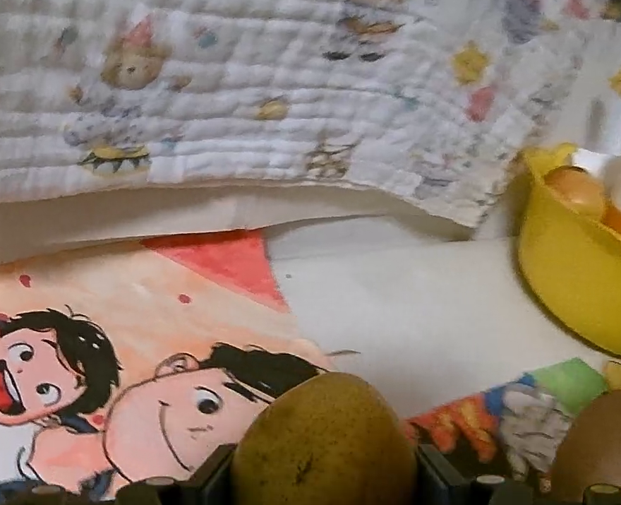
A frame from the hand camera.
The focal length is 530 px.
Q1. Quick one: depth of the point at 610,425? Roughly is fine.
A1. Maybe 14 cm.

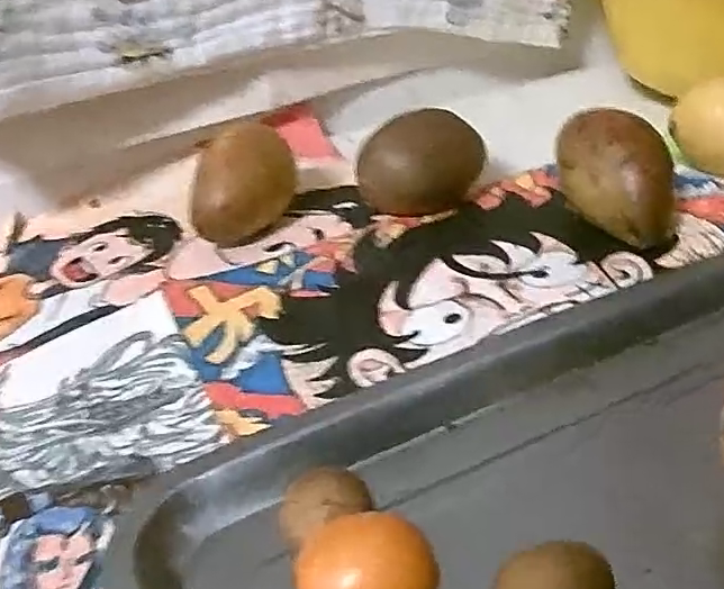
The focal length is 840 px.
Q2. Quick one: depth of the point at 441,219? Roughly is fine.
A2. Maybe 41 cm.

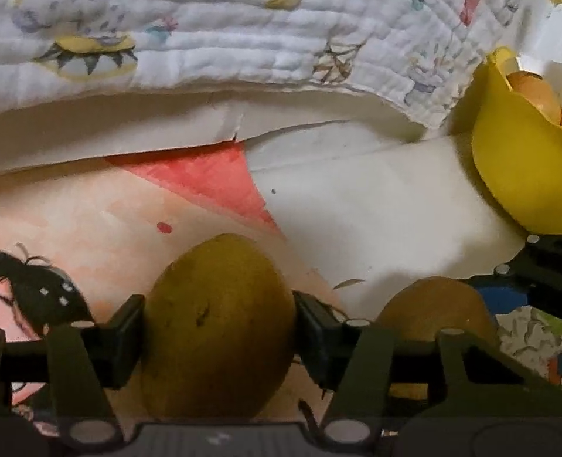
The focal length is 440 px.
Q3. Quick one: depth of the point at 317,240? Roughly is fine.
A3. Maybe 24 cm.

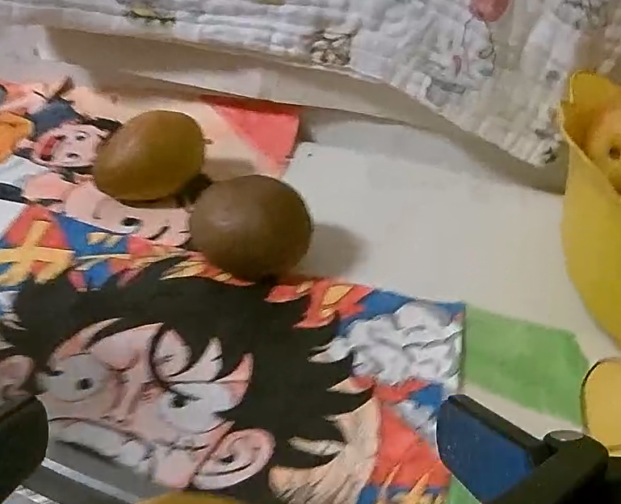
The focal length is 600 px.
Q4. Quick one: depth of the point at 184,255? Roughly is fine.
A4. Maybe 33 cm.

